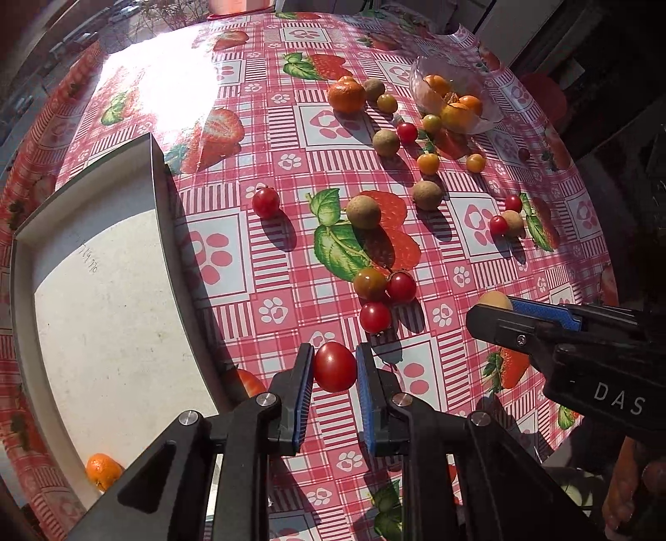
<question>Which is more close to camera, the red cherry tomato seen at 334,366 or the spot at pixel 230,258?</question>
<answer>the red cherry tomato seen at 334,366</answer>
<question>What distance separates the larger mandarin seen at 346,96 from the camera?</question>
<answer>approx. 7.7 inches</answer>
<question>Is the spot at pixel 313,371 more distant from the camera than 8.7 inches? Write 1 for yes and 0 for no.</question>
<answer>0</answer>
<question>Judging from the image, how far is the spot at pixel 230,258 from the spot at pixel 344,138?</question>
<answer>approx. 5.9 inches</answer>
<question>I'm trying to figure out if the spot at pixel 344,138 or the spot at pixel 202,313 is closer to the camera. Which?</question>
<answer>the spot at pixel 202,313</answer>
